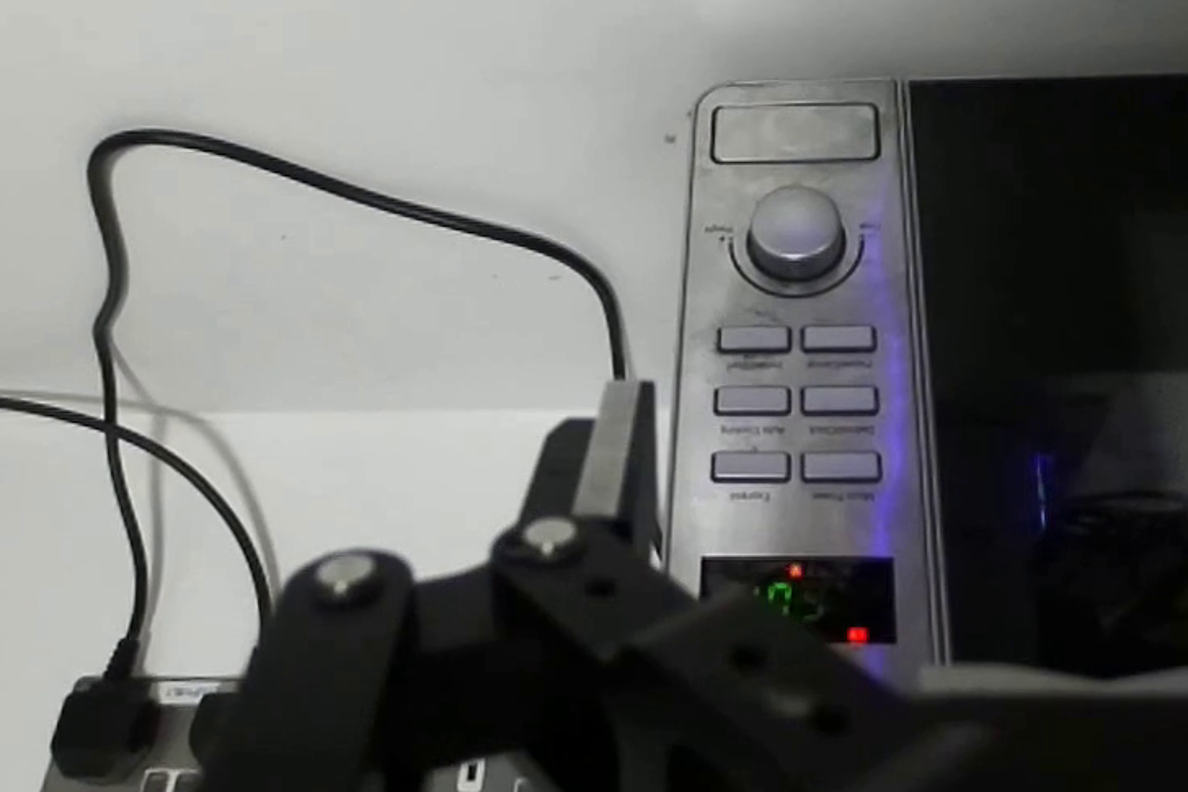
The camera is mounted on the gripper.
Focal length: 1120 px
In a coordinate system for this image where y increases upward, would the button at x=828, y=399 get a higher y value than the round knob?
no
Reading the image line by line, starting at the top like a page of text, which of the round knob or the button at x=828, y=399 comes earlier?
the round knob
